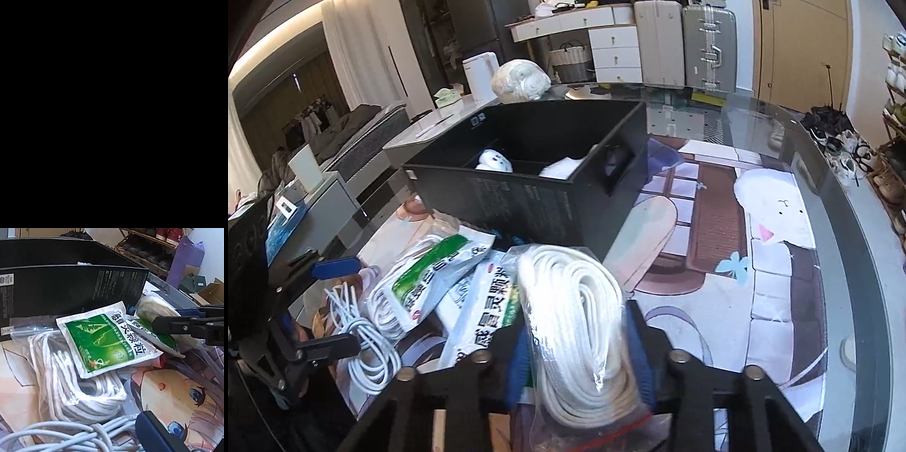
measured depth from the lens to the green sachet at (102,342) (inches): 6.4
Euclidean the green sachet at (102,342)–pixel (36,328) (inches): 2.6
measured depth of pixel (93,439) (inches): 4.0
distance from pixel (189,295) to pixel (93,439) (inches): 52.4
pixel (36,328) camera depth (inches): 7.0
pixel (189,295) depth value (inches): 49.8
